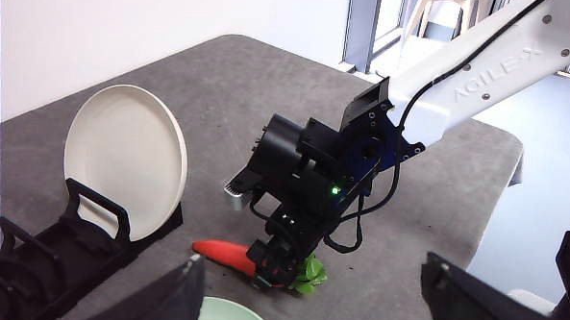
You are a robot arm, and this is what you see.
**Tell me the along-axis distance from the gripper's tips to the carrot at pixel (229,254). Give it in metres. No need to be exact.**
0.37 m

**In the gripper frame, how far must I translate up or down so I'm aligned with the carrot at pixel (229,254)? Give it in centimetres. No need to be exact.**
21 cm down

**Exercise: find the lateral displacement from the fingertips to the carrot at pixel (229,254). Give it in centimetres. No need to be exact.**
11 cm to the left

